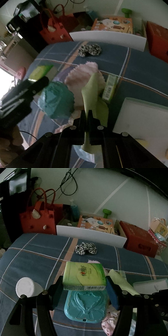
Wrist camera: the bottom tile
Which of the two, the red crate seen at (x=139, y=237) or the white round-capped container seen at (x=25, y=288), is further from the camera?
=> The red crate is deeper.
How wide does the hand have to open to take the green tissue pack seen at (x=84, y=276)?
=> Somewhere near 6 centimetres.
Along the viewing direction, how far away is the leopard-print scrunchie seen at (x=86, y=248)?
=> It's about 30 centimetres away.
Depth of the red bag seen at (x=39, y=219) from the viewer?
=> Around 39 centimetres.
